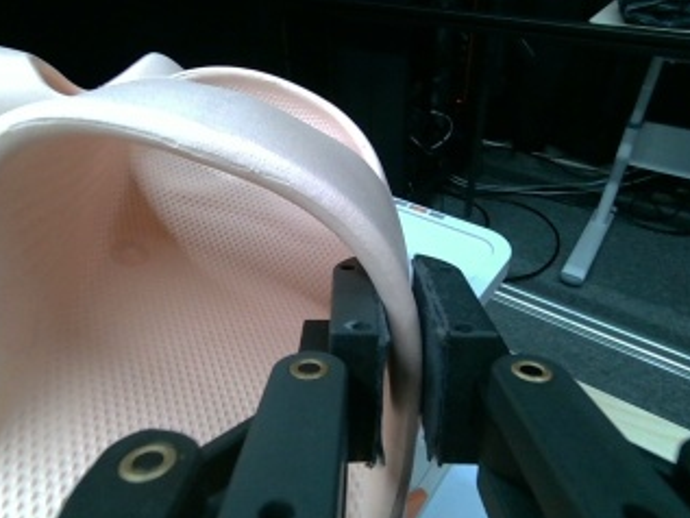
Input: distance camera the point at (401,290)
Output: It's about 0.088 meters away.
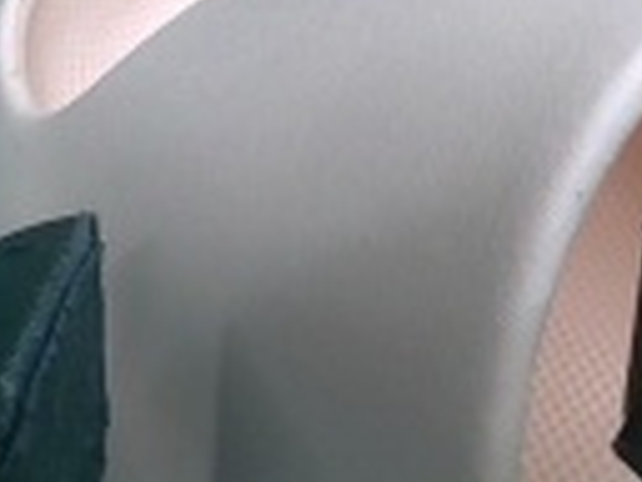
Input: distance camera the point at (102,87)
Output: It's about 0.141 meters away.
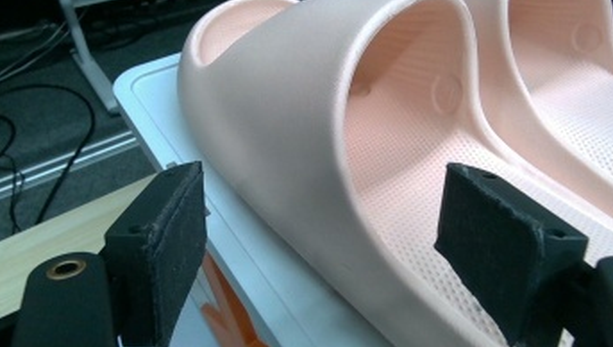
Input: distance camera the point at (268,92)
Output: It's about 0.137 meters away.
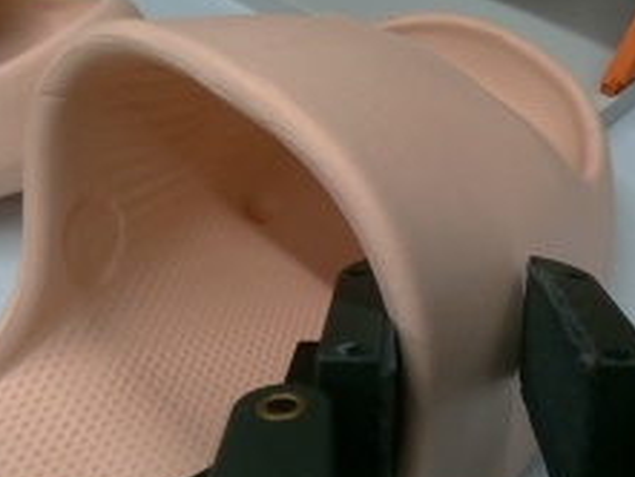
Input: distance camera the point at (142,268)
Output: It's about 0.154 meters away.
